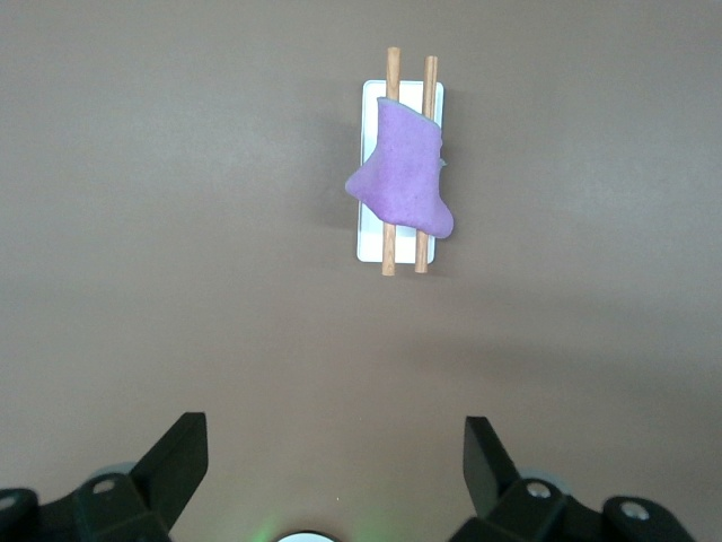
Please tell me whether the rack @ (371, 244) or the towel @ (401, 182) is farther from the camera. rack
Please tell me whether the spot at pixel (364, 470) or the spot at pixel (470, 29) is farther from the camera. spot at pixel (364, 470)
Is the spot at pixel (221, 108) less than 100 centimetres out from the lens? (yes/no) yes
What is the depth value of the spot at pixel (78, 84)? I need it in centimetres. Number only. 59.1
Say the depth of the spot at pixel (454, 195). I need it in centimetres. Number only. 59.9
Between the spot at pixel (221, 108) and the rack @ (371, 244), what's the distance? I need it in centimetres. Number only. 27.4
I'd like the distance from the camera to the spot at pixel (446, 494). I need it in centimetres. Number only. 66.1
